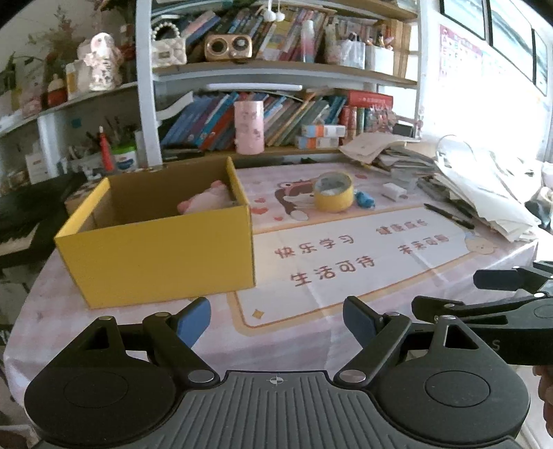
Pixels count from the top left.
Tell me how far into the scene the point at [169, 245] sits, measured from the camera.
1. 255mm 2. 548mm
1

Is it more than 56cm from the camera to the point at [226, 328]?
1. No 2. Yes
1

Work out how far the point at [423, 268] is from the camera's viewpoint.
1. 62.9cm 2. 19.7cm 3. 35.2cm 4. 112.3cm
3

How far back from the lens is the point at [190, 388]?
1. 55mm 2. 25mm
1

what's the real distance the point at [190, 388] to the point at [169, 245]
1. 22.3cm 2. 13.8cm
1

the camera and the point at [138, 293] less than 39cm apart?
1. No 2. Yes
2

